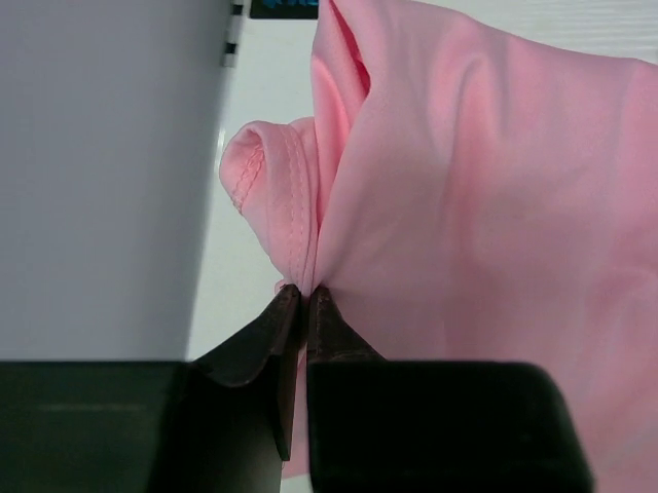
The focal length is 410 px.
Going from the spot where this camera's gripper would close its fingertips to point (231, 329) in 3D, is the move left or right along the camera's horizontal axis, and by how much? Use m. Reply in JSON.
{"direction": "left", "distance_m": 0.065}

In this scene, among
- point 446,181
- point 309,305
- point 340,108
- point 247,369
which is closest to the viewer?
point 247,369

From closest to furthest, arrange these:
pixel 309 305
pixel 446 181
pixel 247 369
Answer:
pixel 247 369
pixel 309 305
pixel 446 181

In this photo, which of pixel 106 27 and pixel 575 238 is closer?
pixel 575 238

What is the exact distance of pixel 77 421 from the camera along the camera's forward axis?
1.24 inches

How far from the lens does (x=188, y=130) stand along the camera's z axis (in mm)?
321

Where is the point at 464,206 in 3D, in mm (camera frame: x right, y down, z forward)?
(65, -20, 182)

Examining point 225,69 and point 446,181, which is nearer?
point 446,181

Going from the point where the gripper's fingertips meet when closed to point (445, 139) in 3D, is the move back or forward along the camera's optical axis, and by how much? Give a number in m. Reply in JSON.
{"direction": "forward", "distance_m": 0.021}

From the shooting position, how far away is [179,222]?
1.097 ft

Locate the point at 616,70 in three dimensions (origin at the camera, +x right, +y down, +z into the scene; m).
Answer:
(0.137, -0.084, 0.186)

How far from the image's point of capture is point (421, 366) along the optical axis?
1.36 inches

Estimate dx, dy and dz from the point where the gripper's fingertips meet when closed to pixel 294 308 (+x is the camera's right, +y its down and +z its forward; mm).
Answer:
(-3, 1, -29)

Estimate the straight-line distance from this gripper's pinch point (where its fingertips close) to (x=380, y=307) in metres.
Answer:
0.034

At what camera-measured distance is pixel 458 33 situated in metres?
0.169

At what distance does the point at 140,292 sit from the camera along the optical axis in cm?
32.6

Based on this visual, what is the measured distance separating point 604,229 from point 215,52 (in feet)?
0.939

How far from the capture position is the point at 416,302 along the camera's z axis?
17.2 centimetres

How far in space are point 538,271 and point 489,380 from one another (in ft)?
0.594

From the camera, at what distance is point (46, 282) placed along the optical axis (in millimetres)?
262

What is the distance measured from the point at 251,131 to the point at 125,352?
26.8cm

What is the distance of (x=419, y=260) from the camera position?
171 millimetres

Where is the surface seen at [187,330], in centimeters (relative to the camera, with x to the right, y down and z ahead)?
(-11.4, 6.8, 34.3)

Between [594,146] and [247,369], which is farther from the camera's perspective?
[594,146]

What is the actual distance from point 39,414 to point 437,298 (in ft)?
0.537

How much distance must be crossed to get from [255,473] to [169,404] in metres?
0.043

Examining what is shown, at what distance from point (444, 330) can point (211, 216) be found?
0.209 meters
